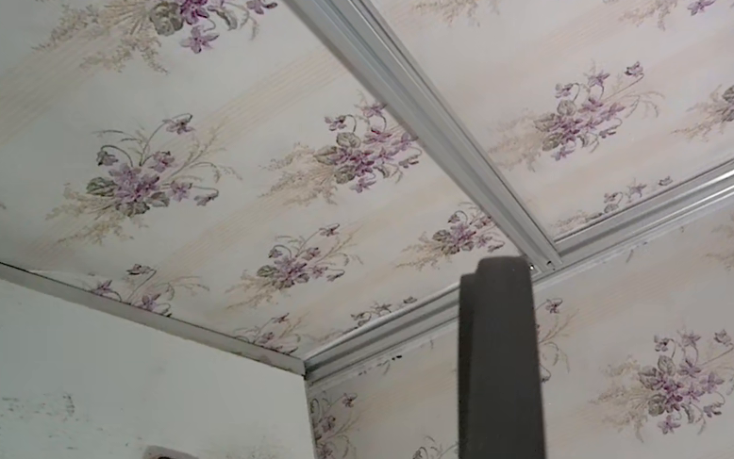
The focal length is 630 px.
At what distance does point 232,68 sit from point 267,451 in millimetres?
453

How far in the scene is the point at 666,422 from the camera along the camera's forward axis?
2.425 feet

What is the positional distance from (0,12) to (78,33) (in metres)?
0.044

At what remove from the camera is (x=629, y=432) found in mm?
759

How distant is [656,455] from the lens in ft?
2.407

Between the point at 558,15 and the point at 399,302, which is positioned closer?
the point at 558,15

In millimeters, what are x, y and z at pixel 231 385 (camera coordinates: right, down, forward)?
(-152, 178, 811)

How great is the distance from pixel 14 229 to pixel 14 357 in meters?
0.107

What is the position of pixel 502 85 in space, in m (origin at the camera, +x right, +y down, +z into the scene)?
(0.138, -0.134, 0.624)

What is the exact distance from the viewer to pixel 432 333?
94.7 centimetres

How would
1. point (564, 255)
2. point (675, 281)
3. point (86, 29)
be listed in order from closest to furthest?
point (86, 29) < point (675, 281) < point (564, 255)

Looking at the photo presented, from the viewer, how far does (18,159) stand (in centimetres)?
58.4

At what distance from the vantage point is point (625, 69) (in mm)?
627

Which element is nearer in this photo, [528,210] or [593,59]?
[593,59]

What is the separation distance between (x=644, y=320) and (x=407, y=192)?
14.32 inches

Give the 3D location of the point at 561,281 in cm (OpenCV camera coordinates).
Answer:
(28.3, 7.0, 87.4)

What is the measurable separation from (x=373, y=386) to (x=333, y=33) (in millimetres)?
632

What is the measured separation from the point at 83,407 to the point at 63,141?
0.223 m

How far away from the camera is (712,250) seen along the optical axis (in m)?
0.777

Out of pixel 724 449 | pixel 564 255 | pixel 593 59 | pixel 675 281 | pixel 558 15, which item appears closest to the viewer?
pixel 558 15

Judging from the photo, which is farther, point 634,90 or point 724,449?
point 724,449

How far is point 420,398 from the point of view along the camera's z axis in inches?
36.50

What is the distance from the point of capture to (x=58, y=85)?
0.542 meters
